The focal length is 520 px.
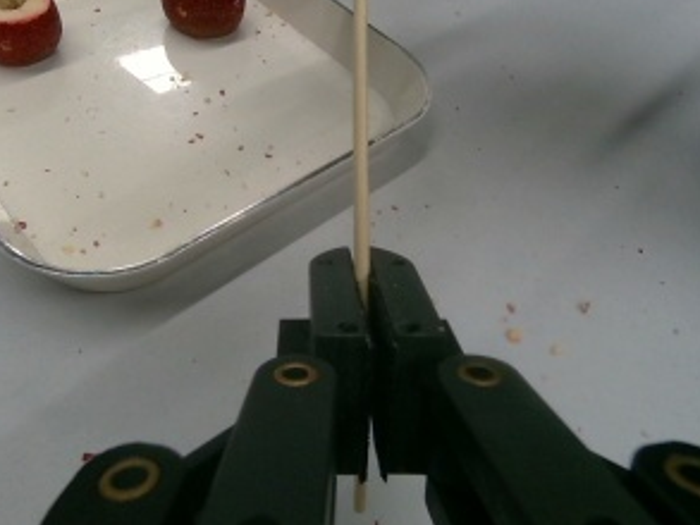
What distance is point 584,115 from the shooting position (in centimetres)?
23.1

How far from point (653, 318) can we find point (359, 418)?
5.16 inches

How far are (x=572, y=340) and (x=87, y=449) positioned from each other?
13.3 centimetres

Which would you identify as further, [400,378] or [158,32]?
[158,32]

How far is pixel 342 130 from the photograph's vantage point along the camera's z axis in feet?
0.610

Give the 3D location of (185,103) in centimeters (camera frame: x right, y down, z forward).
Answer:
(-5.7, -5.5, 17.4)

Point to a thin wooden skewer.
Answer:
[359, 132]

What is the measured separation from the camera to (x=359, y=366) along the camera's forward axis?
0.077 meters

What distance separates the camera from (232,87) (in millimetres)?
185

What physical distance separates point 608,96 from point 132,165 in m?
0.209

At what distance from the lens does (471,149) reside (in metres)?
0.200

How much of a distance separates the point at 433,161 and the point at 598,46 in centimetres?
14.4

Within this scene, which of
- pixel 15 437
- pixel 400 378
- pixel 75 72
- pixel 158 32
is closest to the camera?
pixel 400 378

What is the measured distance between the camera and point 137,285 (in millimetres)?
129

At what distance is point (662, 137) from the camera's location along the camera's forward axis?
0.767 feet

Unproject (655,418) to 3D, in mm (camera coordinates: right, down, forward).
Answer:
(83, 43, 148)

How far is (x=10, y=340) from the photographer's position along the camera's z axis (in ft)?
0.386

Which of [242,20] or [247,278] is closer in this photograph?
[247,278]
